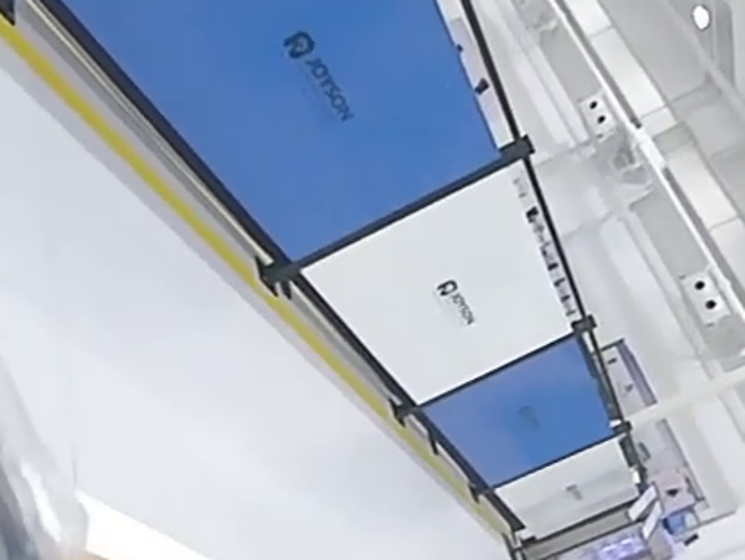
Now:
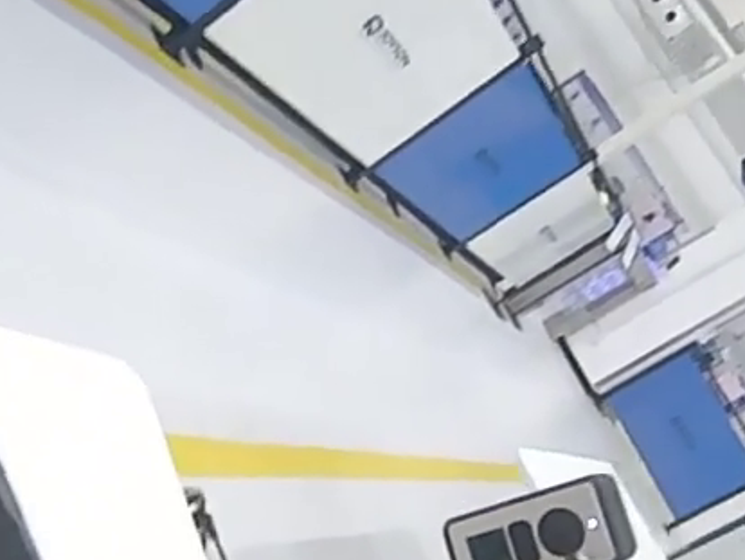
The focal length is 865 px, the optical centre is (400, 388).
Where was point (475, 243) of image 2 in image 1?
[503, 490]
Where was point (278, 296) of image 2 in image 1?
[323, 513]
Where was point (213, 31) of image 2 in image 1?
[308, 271]
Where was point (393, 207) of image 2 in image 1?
[432, 445]
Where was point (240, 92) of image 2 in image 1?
[319, 324]
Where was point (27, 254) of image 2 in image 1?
[123, 445]
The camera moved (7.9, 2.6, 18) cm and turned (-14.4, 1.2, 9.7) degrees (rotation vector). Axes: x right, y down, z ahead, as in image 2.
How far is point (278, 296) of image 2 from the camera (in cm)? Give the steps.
In image 1: (323, 513)
Lens distortion: small
Corrected for the turn = (323, 513) rotated by (14.4, -1.2, -9.7) degrees = (309, 308)
Disparity in x = 309 - 278 = 31 px
Pixels from centre = 309 - 400 = -91 px
Depth = (focal length * move right - pixels from centre * move ahead) / disparity = (865 * 7.9 - (-91) * 18) / 31 = (6833.5 - (-1638)) / 31 = 8471.5 / 31 = 273.3 cm
